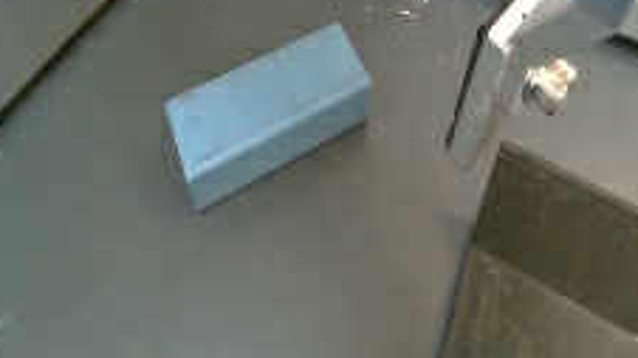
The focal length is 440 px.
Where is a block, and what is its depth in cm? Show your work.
Position in the image: (235, 128)
Endpoints: (183, 155), (362, 66)
Apparent size = √((362 − 183)² + (155 − 66)²) = 200 px
Physical size ≈ 9.7 cm
Depth = focal length × physical size / apparent size = 440 × 9.7 / 200 = 21.3 cm
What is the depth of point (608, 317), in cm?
19.5
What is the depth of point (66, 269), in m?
0.209
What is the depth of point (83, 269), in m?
0.209
